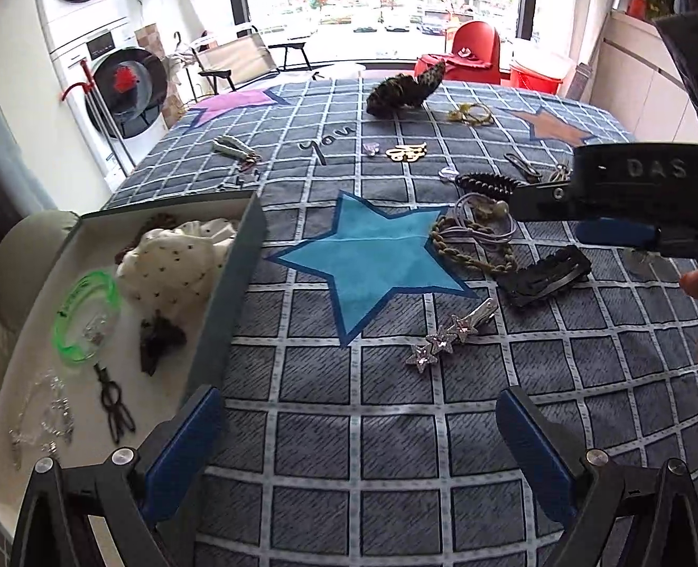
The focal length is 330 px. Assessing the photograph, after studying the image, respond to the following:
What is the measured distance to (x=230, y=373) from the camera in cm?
17.3

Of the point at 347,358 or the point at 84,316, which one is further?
the point at 84,316

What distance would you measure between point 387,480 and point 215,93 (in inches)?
64.06

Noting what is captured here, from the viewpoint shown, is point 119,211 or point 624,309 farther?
point 119,211

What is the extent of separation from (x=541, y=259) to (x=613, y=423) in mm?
125

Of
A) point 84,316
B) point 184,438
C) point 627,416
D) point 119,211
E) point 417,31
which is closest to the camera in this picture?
point 184,438

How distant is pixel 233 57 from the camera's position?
1.277 meters

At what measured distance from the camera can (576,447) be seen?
2.46 inches

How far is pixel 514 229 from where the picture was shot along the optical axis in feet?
0.727

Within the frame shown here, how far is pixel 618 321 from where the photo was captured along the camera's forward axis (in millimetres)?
167

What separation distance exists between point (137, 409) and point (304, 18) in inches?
85.92

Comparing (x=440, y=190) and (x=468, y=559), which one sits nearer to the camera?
(x=468, y=559)

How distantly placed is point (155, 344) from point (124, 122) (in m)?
1.765

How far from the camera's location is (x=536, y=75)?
127.6 centimetres

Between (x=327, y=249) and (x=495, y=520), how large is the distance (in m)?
0.195

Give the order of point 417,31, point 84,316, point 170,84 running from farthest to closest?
point 417,31 > point 170,84 > point 84,316

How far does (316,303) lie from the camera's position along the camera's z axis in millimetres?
198

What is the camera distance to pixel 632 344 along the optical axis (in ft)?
0.509

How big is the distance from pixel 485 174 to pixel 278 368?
229mm

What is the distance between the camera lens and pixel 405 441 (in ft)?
0.472

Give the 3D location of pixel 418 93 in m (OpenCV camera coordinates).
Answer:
(0.082, -0.229, 0.338)

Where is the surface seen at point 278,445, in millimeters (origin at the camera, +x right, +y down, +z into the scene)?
(-36, 81, 147)

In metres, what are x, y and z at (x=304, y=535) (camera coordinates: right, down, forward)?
(-0.022, 0.117, 0.119)
